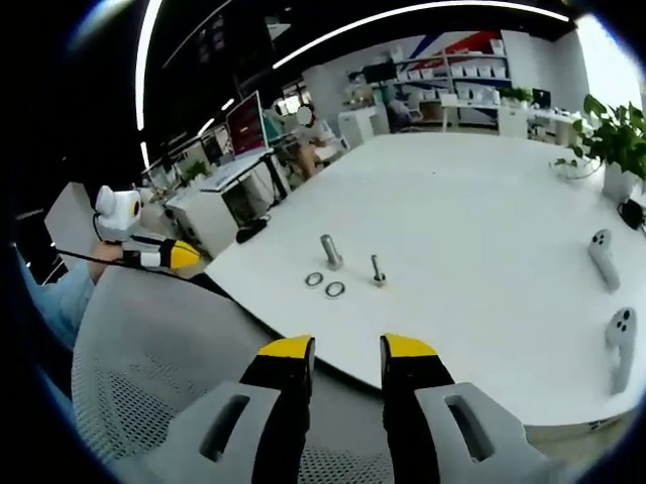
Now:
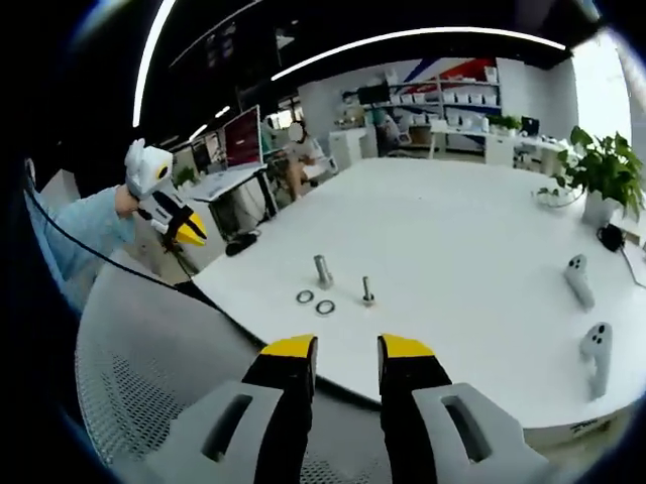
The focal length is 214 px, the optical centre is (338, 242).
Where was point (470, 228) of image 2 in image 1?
[486, 201]
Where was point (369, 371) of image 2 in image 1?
[379, 358]
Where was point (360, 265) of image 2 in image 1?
[371, 244]
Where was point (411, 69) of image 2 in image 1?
[415, 45]
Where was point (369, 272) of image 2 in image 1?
[379, 251]
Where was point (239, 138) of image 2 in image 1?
[243, 126]
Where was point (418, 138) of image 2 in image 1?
[429, 114]
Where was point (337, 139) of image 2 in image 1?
[347, 120]
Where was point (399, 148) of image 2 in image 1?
[411, 125]
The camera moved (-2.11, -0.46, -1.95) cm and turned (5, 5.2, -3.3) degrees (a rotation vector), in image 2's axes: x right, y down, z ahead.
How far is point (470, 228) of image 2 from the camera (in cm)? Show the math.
In image 1: (486, 201)
Lens distortion: too large to triangulate
Depth by eye ≈ 47.1 cm
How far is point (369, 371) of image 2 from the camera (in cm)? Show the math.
In image 1: (379, 358)
Lens distortion: too large to triangulate
Depth by eye ≈ 25.0 cm
